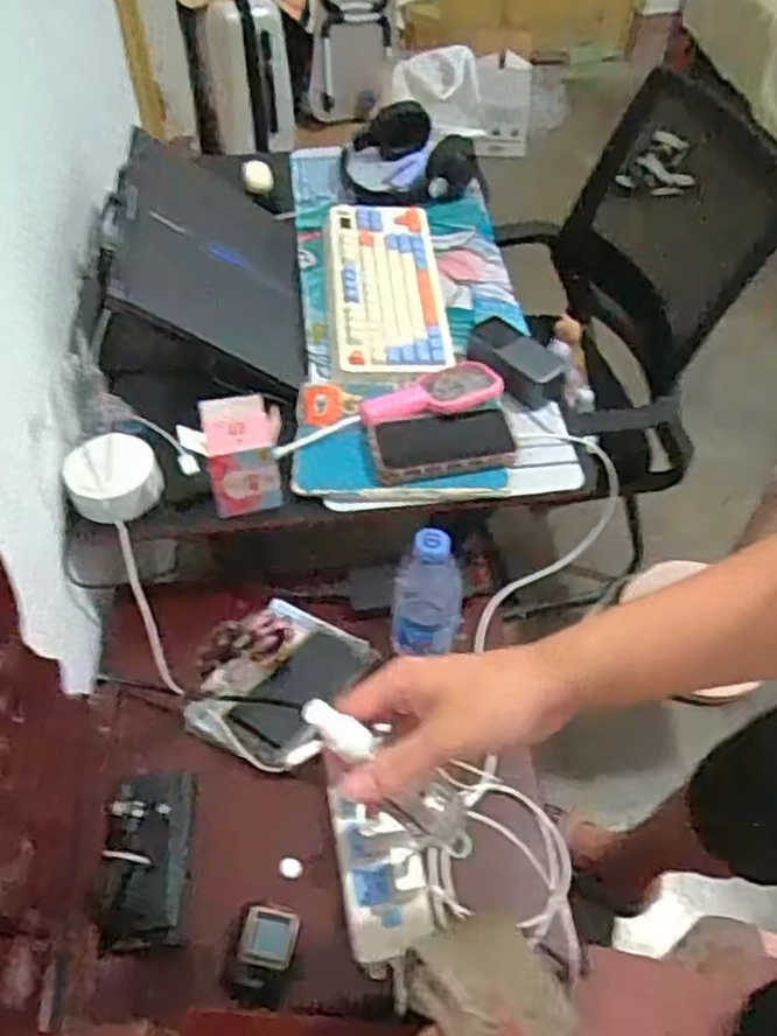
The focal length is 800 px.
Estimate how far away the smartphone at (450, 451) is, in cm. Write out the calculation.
Edge pixels: (371, 457), (511, 433)
Actual size across the line of sight ≈ 16.4 cm
Apparent size = √((511 - 371)² + (457 - 433)²) = 142 px
Depth = focal length × actual size / apparent size = 800 × 16.4 / 142 = 92.4 cm
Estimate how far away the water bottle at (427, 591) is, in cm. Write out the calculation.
Edge pixels: (432, 527), (422, 656)
Actual size across the line of sight ≈ 14.0 cm
Apparent size = √((432 - 422)² + (656 - 527)²) = 129 px
Depth = focal length × actual size / apparent size = 800 × 14.0 / 129 = 86.8 cm
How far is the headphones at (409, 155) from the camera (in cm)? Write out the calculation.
Edge pixels: (340, 158), (477, 158)
Actual size across the line of sight ≈ 21.7 cm
Apparent size = 477 - 340 = 137 px
Depth = focal length × actual size / apparent size = 800 × 21.7 / 137 = 126.7 cm
